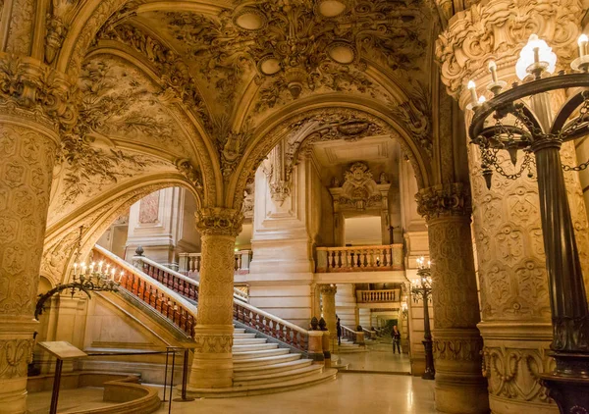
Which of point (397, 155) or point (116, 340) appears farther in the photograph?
point (397, 155)

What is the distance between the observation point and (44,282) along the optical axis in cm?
1032

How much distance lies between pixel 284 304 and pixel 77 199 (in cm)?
679

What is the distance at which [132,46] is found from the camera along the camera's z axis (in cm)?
686

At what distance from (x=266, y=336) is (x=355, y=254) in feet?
13.2

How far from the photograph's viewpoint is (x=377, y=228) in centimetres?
2370

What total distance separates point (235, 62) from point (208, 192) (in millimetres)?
2648

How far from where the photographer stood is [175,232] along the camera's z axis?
16062 mm

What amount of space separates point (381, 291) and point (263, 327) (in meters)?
10.9

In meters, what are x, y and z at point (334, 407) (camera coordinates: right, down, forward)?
(0.64, 3.26, 7.14)

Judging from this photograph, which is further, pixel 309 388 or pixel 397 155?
pixel 397 155

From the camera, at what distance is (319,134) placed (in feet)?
50.1

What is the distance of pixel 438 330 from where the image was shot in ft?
22.9

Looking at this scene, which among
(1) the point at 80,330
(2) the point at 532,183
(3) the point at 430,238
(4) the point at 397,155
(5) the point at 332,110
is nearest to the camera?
(2) the point at 532,183

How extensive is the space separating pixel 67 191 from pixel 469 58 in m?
9.34

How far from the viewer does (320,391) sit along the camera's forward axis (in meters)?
8.90

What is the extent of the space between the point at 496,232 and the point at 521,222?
0.60ft

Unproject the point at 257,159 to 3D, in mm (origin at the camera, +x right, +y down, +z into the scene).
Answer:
(-789, -1021, 9445)

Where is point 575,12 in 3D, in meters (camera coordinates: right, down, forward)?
(2.02, -1.40, 3.17)

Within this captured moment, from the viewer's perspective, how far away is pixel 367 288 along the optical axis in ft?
75.3

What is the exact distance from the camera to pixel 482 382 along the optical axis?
21.4 feet

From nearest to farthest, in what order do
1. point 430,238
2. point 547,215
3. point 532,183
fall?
point 547,215
point 532,183
point 430,238

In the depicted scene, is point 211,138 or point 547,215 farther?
point 211,138
